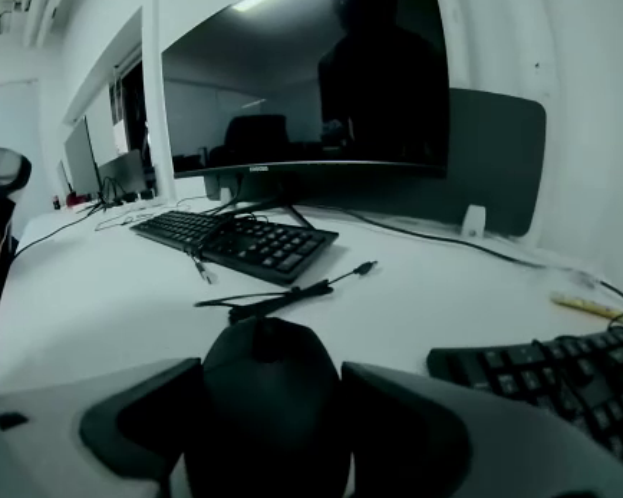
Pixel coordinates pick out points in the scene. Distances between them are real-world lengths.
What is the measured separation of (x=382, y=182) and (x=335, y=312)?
323 millimetres

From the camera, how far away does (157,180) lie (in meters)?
0.817

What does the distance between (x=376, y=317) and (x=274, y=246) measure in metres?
0.142

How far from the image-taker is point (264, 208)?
48.4 cm

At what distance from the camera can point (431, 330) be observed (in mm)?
170

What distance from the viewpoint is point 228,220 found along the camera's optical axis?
34.6 cm

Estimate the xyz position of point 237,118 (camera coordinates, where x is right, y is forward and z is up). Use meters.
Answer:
(-0.138, 0.377, 0.260)

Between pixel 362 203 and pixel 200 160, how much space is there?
0.389 m

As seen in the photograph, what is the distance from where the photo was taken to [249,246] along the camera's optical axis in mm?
264

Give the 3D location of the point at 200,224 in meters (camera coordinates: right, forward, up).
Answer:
(-0.199, 0.358, 0.046)

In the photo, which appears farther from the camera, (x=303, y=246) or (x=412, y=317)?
(x=303, y=246)

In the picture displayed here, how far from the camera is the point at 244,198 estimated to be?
574mm

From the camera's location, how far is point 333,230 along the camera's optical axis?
1.247 feet

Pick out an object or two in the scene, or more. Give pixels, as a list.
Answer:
- black computer mouse (264,445)

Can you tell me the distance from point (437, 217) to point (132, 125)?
6.236 ft

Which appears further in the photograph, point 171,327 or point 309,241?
point 309,241

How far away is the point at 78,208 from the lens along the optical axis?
3.074 feet
